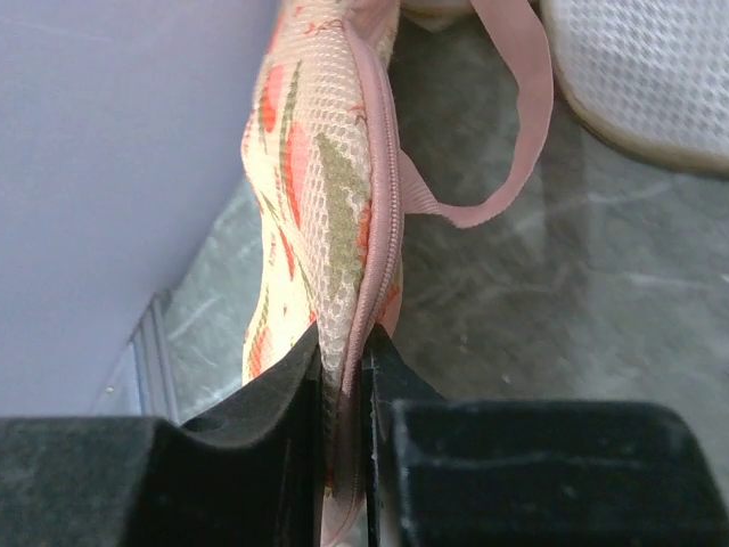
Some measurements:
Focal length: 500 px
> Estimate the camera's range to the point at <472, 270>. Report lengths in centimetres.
21.9 centimetres.
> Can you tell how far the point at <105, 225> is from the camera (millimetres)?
419 millimetres.
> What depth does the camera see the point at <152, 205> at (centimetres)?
42.2 centimetres.
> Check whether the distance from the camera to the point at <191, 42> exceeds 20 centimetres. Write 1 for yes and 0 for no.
1
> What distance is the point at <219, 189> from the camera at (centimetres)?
43.1 centimetres.
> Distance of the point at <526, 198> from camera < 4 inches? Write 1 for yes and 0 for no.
0
